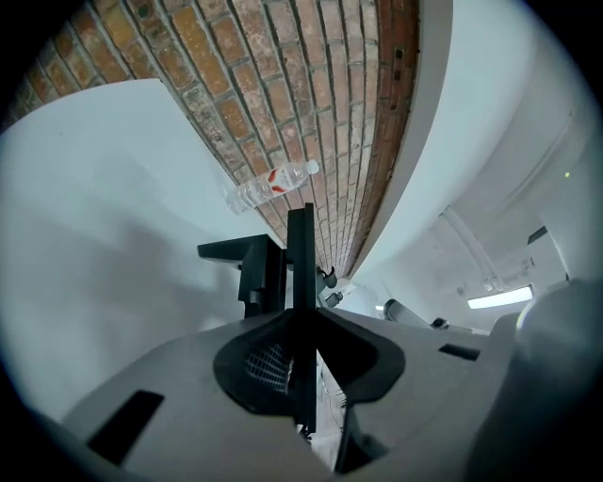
**How far from the camera would you say the handset @ <301, 249> is?
[a] 11.0 cm
[b] 5.1 cm**
[a]

**Which would the camera see as farther away: pixel <307, 130> or pixel <398, 240>?
[a] pixel <398, 240>
[b] pixel <307, 130>**
[a]

**Distance of the handset @ <301, 249> relative to pixel <393, 245>?
[a] 81.2 cm
[b] 162.3 cm**
[b]

**Checking: how far is pixel <393, 245> from my camera right now?
[a] 441.8 cm
[b] 139.8 cm
[c] 78.7 cm
[d] 248.6 cm**
[b]

**Work out how far pixel <399, 207> is from the camera's viewpoint.
[a] 116.2 cm
[b] 72.9 cm**
[b]

**Pixel <307, 130> to pixel <382, 266>, how far?
[a] 151.4 cm
[b] 224.9 cm
[c] 334.2 cm**
[b]

**Which is at a greater distance from the camera, pixel <260, 287> or pixel <213, 271>?
[a] pixel <213, 271>
[b] pixel <260, 287>**
[a]

